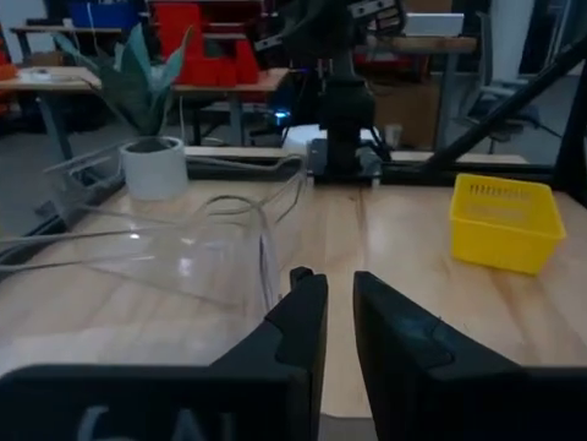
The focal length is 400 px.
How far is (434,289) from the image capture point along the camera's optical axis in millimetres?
408

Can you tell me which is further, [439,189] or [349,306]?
[439,189]

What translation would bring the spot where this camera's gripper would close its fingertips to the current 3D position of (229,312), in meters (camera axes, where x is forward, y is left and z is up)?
(0.265, 0.075, -0.067)

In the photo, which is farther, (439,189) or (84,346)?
(439,189)

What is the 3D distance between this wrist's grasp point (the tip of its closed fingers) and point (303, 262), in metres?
0.347

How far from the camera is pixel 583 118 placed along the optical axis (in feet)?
1.916

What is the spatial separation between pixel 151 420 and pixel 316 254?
440mm

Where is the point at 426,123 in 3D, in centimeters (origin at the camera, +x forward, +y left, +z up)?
(254.8, -86.6, 63.4)

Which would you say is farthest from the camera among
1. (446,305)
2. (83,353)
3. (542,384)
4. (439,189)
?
(439,189)

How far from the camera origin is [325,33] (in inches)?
16.57

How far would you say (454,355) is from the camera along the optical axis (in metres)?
0.061

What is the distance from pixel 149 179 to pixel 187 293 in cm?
27.5

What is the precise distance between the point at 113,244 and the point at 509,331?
0.451m

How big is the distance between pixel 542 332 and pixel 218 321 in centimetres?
29.6

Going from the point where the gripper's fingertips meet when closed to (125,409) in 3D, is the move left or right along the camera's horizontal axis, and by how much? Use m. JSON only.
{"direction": "left", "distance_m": 0.029}

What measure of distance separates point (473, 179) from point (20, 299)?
0.558 m

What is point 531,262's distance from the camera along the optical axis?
41.7cm

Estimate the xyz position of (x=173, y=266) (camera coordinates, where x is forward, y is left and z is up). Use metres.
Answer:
(0.452, 0.136, -0.052)

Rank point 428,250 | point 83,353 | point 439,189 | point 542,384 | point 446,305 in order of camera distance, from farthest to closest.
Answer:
1. point 439,189
2. point 428,250
3. point 446,305
4. point 83,353
5. point 542,384

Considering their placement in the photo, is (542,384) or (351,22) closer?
(542,384)

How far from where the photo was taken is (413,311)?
7.9cm

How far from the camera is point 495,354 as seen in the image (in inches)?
2.48

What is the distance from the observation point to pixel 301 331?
0.230 ft

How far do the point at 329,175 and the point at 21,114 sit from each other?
4.452m

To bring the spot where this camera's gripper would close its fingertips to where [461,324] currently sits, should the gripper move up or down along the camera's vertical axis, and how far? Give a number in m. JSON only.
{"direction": "down", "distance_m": 0.076}

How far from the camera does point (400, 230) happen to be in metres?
0.527

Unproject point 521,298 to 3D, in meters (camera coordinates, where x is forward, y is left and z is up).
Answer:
(0.392, -0.233, -0.079)
